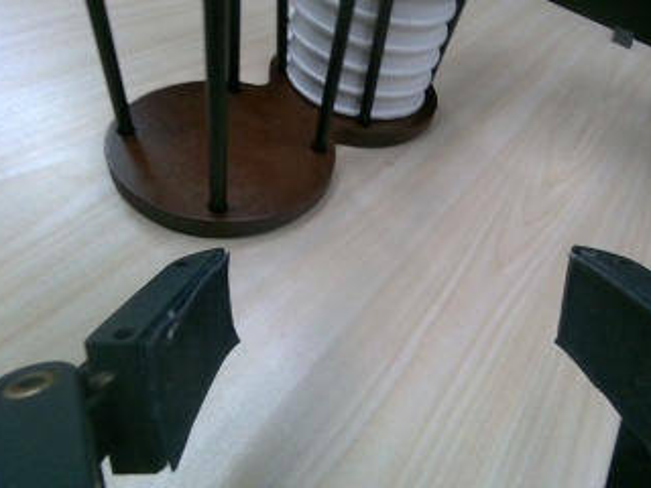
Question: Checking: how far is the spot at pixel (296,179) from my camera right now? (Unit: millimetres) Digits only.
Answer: 211

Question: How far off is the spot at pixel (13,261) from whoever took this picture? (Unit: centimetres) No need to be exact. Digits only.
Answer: 17

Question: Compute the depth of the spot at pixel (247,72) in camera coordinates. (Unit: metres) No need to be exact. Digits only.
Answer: 0.28

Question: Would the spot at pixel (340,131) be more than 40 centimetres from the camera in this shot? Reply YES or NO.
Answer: NO

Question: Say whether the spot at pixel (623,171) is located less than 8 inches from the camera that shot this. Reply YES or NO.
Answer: NO

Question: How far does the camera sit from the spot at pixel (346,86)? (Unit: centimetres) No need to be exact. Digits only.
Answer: 24

